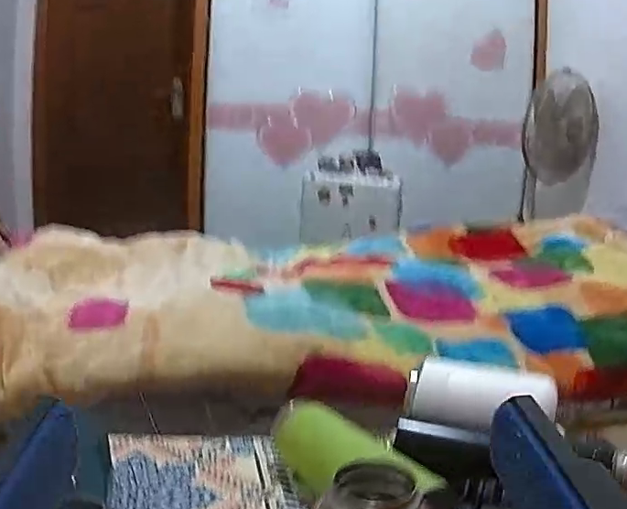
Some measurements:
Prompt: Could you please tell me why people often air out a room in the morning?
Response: Opening the windows lets stale, damp air out and fresh air in.

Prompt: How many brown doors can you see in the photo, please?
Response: One brown door

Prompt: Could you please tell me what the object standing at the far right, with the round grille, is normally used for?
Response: Blowing air to cool people

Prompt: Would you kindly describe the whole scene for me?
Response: This looks like a bedroom, with a bright, multicoloured cover spread across the middle of the view. Behind it are a brown door, pale panels with pink decorations and a standing fan. In the foreground are several items, including a green cylindrical object and a white one, with the dark blue tips of a gripper at the lower edges.

Prompt: What distance separates the point seen at column 441, row 447 from the camera in m?
Response: About 0.428 m from the camera.

Prompt: How far off is the colourful quilt seen at column 286, row 319 from whoever took this picture in m?
Response: 0.811 m.

